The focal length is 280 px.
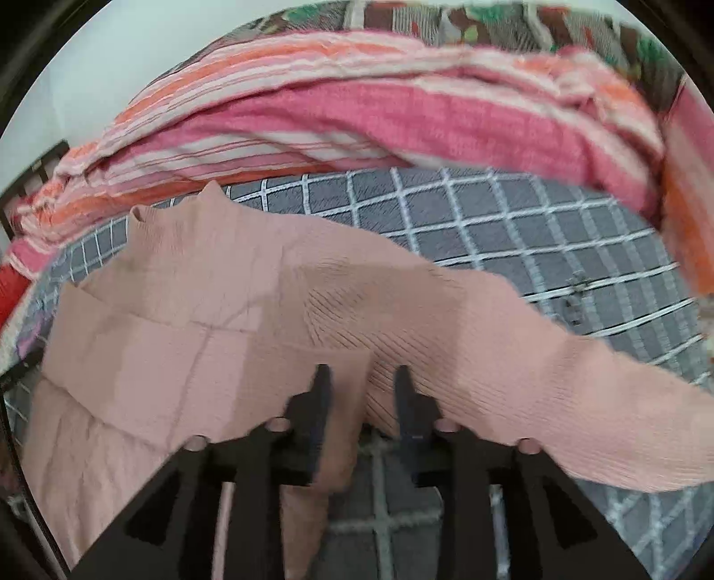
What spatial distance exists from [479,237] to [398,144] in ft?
0.39

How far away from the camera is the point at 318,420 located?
0.09 metres

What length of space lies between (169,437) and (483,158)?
13.03 inches

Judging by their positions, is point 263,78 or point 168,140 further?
point 168,140

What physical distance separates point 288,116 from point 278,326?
20.9cm

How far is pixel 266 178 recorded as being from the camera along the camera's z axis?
0.26 metres

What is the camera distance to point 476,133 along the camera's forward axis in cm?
20.8

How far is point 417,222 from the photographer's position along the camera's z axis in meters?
0.21

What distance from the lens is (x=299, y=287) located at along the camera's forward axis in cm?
18.5

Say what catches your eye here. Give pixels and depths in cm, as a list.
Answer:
- sweater (214, 285): 19.6 cm
- blanket (512, 232): 19.2 cm

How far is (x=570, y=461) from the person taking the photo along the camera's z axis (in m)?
0.09

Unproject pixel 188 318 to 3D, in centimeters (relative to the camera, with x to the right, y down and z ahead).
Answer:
(-13.1, 1.0, 17.8)

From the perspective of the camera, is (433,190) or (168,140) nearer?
(433,190)

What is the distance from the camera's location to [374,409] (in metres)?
0.12

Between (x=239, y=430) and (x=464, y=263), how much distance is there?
0.18 metres

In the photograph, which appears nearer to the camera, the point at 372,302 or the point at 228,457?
the point at 228,457

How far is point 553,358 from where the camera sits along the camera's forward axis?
0.427 feet

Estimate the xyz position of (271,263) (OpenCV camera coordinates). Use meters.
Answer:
(-0.069, -0.031, 0.202)
